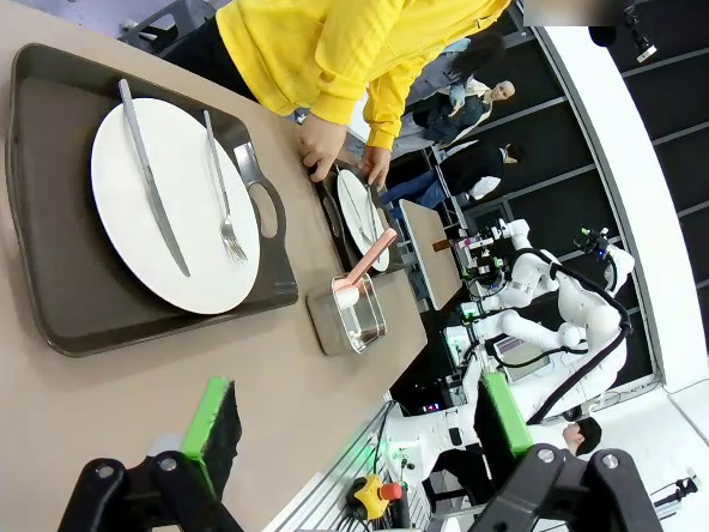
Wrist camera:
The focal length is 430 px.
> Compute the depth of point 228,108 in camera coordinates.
In camera coordinates, point 228,108 has a depth of 64.0cm.
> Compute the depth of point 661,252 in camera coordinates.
In camera coordinates, point 661,252 has a depth of 367.5cm.
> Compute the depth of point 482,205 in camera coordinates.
In camera coordinates, point 482,205 has a depth of 457.4cm.
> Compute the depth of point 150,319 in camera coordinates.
In camera coordinates, point 150,319 has a depth of 37.1cm.
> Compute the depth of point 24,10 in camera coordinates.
In camera coordinates, point 24,10 has a depth of 29.7cm.
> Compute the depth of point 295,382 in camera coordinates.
In camera coordinates, point 295,382 has a depth of 56.5cm.
